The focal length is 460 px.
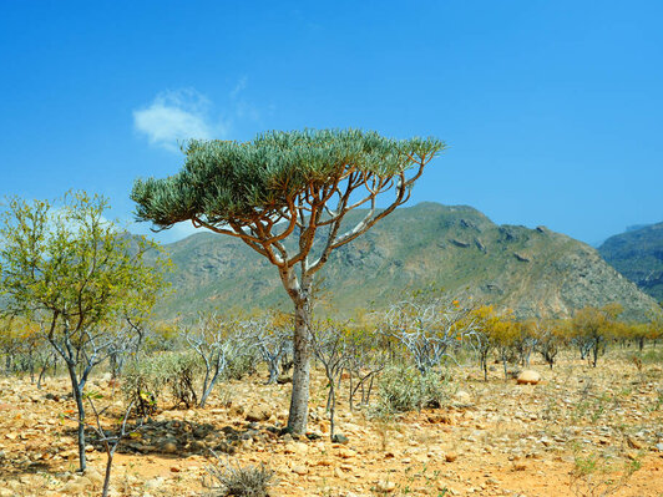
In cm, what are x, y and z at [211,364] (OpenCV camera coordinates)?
(-554, 532, 2081)

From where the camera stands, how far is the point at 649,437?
10317 millimetres

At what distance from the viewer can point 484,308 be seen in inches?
1168

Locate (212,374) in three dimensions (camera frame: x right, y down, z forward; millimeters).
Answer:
(-6289, 6627, 23866)

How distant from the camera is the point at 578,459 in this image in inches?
327

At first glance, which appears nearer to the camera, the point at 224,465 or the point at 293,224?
the point at 224,465

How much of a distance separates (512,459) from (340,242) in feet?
18.8

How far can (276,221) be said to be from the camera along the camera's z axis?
417 inches

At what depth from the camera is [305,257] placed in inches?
415

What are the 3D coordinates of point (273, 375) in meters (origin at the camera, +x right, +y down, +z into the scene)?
(-2.94, 6.41, 22.93)

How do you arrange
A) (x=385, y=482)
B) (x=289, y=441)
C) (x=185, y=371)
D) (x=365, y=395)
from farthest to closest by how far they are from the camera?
(x=365, y=395), (x=185, y=371), (x=289, y=441), (x=385, y=482)

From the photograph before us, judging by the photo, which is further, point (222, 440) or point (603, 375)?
point (603, 375)

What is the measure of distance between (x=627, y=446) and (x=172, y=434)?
9.90 metres

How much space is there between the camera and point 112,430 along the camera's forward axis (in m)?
10.7

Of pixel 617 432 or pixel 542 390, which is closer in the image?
pixel 617 432

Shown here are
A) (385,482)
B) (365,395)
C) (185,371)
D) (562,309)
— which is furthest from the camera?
(562,309)

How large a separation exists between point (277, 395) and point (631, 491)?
1269 centimetres

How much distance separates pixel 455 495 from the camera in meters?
7.01

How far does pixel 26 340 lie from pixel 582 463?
2869 cm

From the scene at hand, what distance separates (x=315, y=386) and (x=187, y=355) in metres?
7.50

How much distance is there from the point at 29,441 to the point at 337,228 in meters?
8.17

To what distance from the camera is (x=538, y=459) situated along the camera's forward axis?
8974 millimetres

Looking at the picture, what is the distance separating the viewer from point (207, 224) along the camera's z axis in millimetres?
9965
